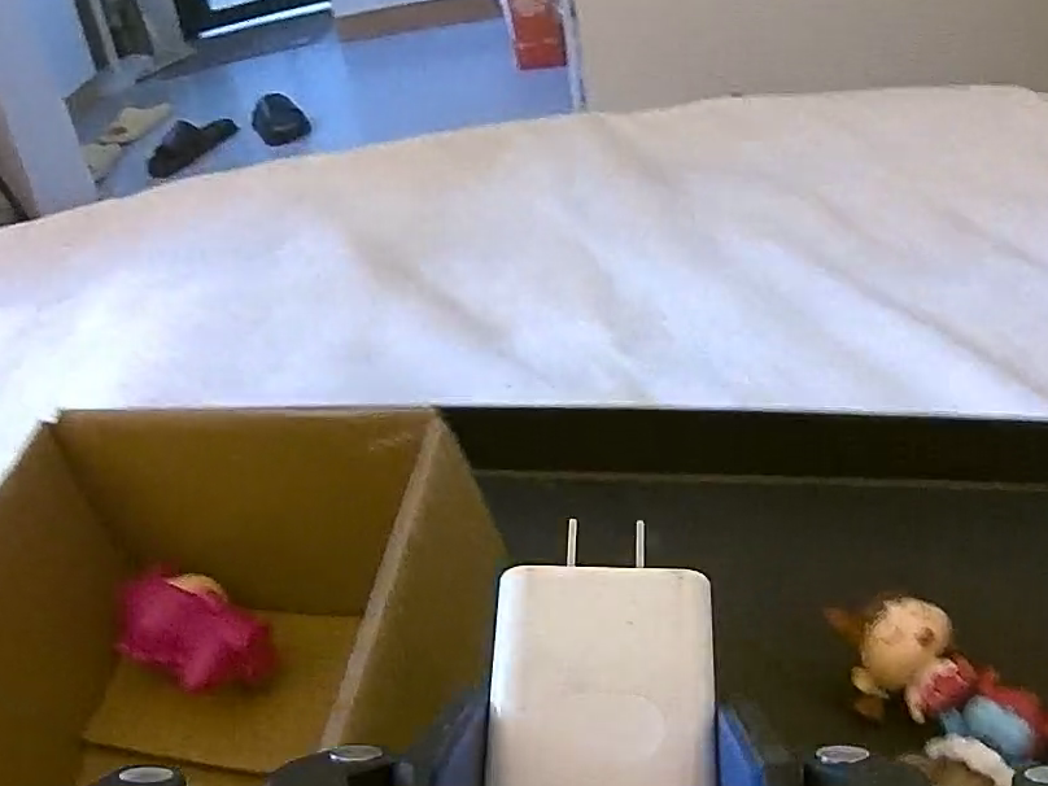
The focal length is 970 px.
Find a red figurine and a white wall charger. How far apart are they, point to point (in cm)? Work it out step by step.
Red figurine: at (193, 634), depth ≈ 30.2 cm
White wall charger: at (599, 707), depth ≈ 12.4 cm
Offset across the image ≈ 14.0 cm
Depth offset = 30.2 − 12.4 = 17.8 cm
Straight-line distance = √(offset across the image² + depth offset²) = √(14.0² + 17.8²) = 22.6 cm
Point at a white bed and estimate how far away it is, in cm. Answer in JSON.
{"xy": [708, 244], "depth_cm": 53.8}
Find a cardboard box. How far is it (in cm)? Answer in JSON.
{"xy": [396, 583], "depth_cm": 23.2}
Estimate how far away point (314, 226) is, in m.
0.628
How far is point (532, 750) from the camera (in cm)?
12.1
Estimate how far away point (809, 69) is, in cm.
158.2
